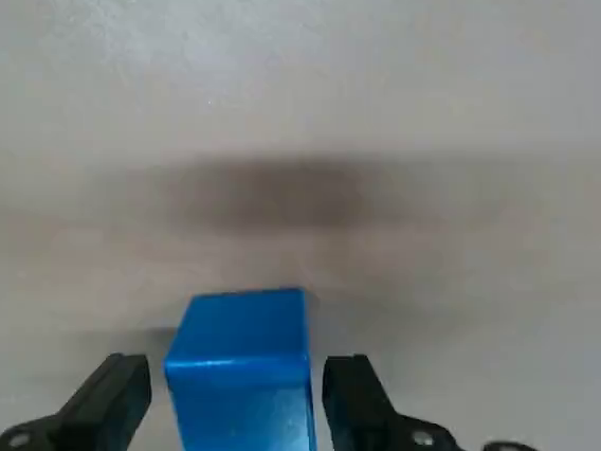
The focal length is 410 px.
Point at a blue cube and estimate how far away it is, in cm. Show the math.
Location: (237, 370)
Edges: (169, 385), (310, 374)
Size in the image = sqrt((310 - 169)^2 + (385 - 374)^2) = 141 px
Actual size ≈ 4.7 cm
Distance from the camera = focal length * actual size / size in the image = 410 * 4.7 / 141 = 13.7 cm
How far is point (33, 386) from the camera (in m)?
0.20
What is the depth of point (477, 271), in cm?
17.3
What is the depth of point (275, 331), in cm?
14.5
